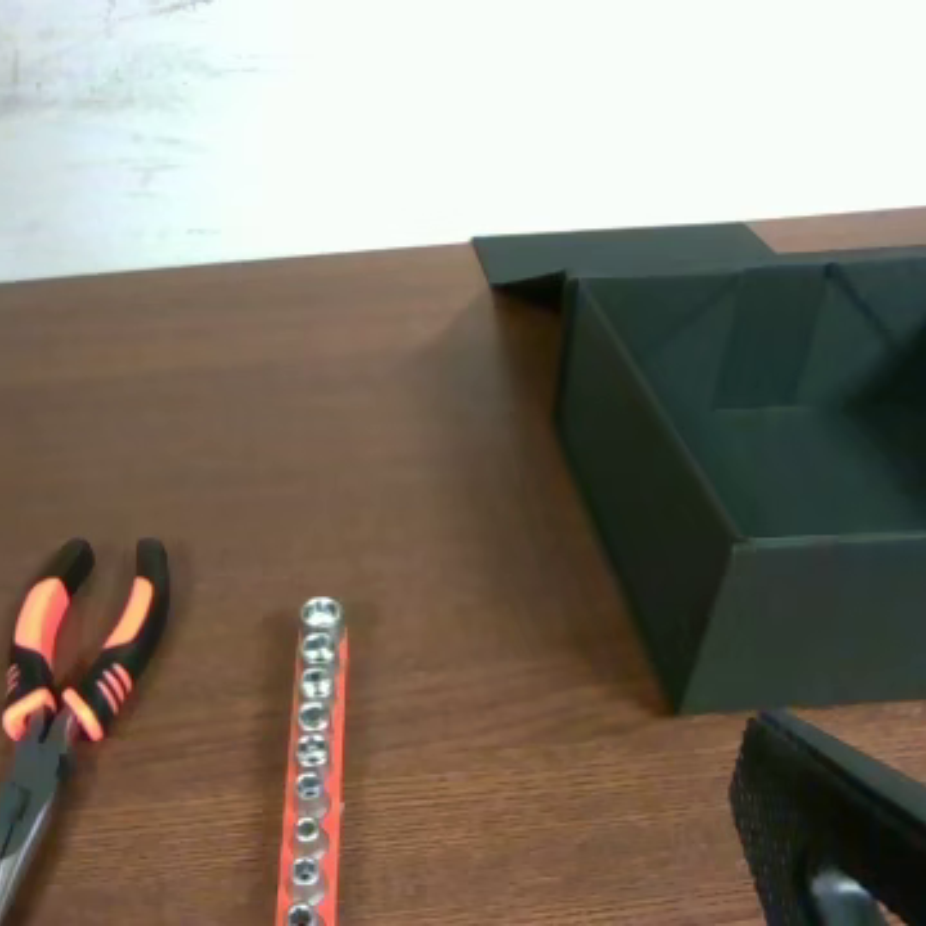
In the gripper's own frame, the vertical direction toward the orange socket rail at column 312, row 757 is down.
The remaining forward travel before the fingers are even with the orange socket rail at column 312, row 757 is 12.3 cm.
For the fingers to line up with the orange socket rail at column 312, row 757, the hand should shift 1.0 cm left.
